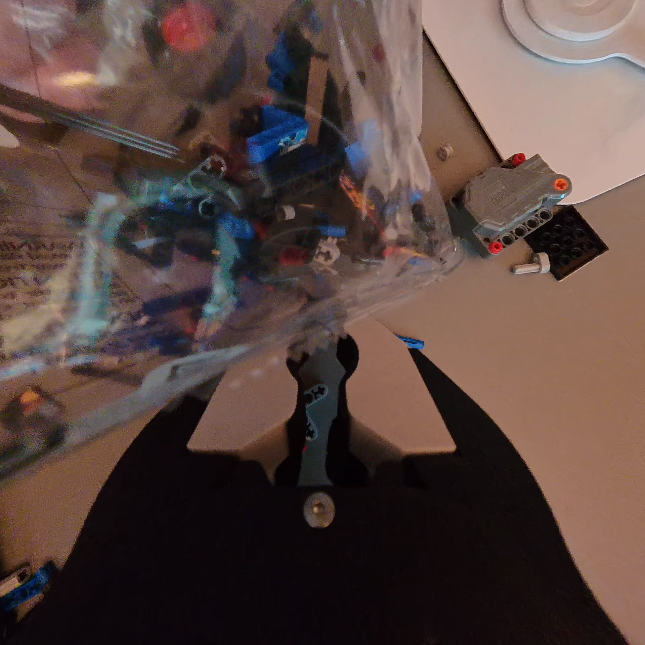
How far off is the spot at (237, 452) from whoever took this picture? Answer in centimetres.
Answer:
6.3 cm
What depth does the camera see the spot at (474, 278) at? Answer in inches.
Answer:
6.1 in
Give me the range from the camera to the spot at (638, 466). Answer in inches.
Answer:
5.4 in
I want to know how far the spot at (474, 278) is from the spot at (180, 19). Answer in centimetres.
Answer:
15.8 cm
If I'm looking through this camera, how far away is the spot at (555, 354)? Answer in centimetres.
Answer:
14.7 cm
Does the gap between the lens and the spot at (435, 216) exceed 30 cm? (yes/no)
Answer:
no
